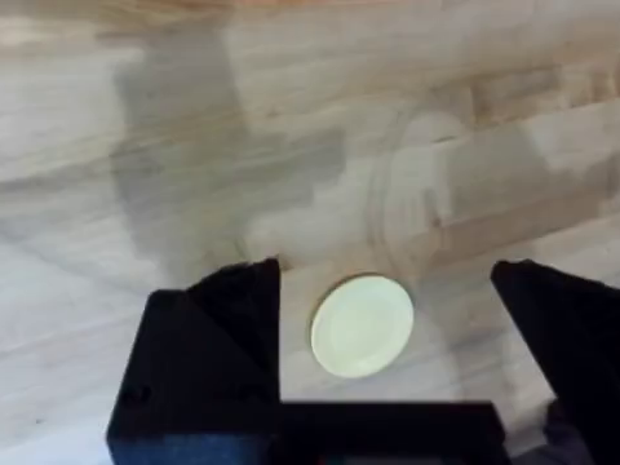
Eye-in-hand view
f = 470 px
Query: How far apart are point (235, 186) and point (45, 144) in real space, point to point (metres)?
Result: 0.151
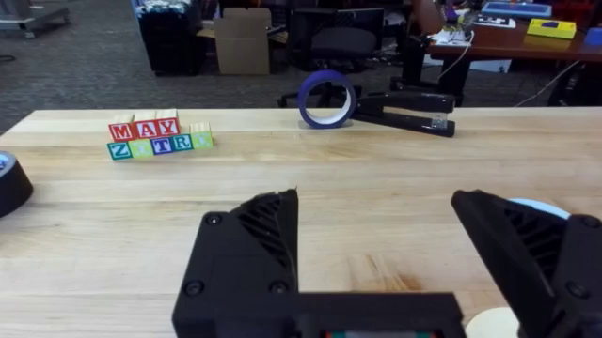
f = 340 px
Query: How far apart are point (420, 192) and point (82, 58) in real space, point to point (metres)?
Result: 4.361
